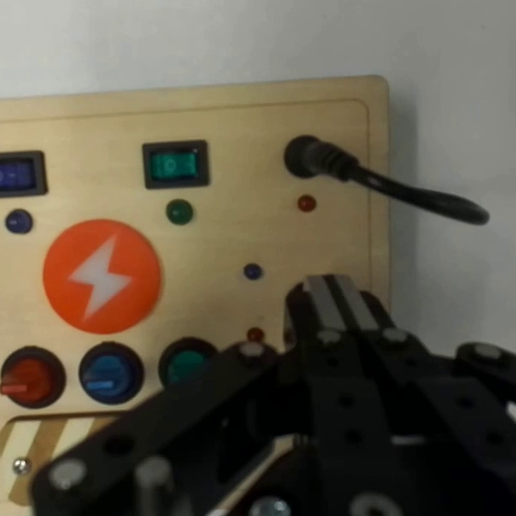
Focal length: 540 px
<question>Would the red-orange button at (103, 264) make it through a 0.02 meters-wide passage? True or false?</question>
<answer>False.</answer>
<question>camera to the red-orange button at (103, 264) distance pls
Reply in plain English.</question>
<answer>The red-orange button at (103, 264) sits about 0.190 meters away.</answer>
